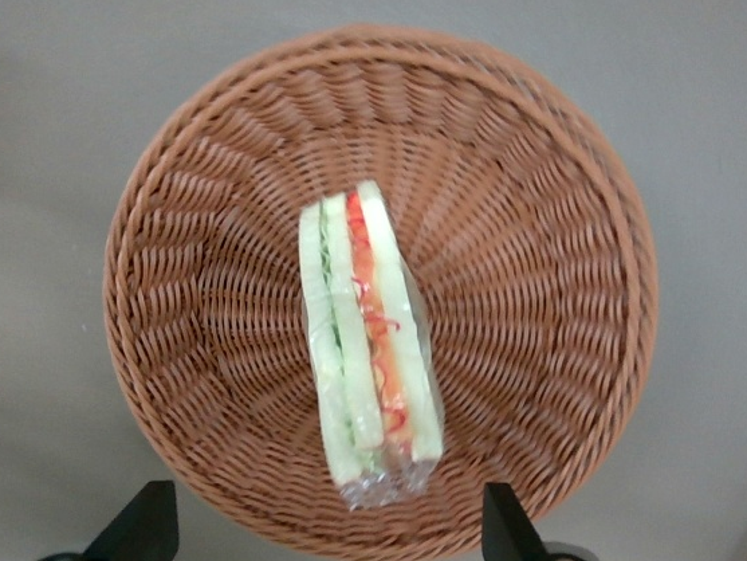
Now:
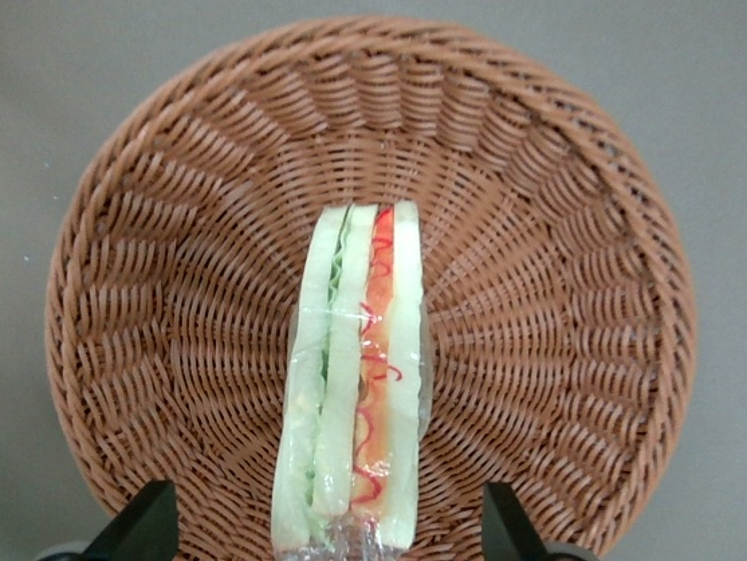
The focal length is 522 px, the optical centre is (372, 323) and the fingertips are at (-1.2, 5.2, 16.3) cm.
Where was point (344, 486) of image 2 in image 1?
[374, 422]
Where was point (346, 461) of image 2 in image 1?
[371, 403]
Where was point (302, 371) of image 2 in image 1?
[320, 345]
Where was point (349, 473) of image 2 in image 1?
[376, 412]
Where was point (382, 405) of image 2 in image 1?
[390, 353]
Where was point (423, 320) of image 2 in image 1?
[406, 277]
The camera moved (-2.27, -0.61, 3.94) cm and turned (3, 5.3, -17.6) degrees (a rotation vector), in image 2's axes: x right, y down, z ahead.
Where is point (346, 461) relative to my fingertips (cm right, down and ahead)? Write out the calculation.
Same point in image 1: (371, 403)
Lens distortion: small
With the camera's turn undone = (371, 403) rotated by (-3, -5.3, 17.6) degrees = (294, 420)
Shift in x = 294 - 346 = -52 px
Pixels from centre = 294 - 372 = -78 px
Depth = (focal length × move right - pixels from centre × move ahead) / shift = (522 × (-2.27) - (-78) × 3.94) / (-52) = (-1184.94 - (-307.32)) / (-52) = -877.62 / (-52) = 16.9 cm
Right of the camera = (x - centre x) × depth / focal length = (346 - 372) × 16.9 / 522 = -0.8 cm
Down from the camera = (y - centre y) × depth / focal length = (461 - 323) × 16.9 / 522 = 4.5 cm
Offset = (right, down, depth) - fingertips = (-0.8, 4.5, 16.9) - (-1.2, 5.2, 16.3) = (0.4, -0.7, 0.6) cm
Would closing now pinch that exact spot? maybe
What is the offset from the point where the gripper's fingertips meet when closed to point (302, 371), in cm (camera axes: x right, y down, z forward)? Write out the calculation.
Same point in image 1: (320, 345)
Lens distortion: small
With the camera's turn undone = (320, 345) rotated by (-3, -5.3, 17.6) degrees = (263, 348)
Shift in x = 263 - 302 = -39 px
Pixels from centre = 263 - 372 = -109 px
Depth = (focal length × move right - pixels from centre × move ahead) / shift = (522 × (-2.27) - (-109) × 3.94) / (-39) = (-1184.94 - (-429.46)) / (-39) = -755.48 / (-39) = 19.4 cm
Right of the camera = (x - centre x) × depth / focal length = (302 - 372) × 19.4 / 522 = -2.6 cm
Down from the camera = (y - centre y) × depth / focal length = (371 - 323) × 19.4 / 522 = 1.8 cm
Offset = (right, down, depth) - fingertips = (-2.6, 1.8, 19.4) - (-1.2, 5.2, 16.3) = (-1.4, -3.4, 3.1) cm
Would closing now pinch that exact spot? no
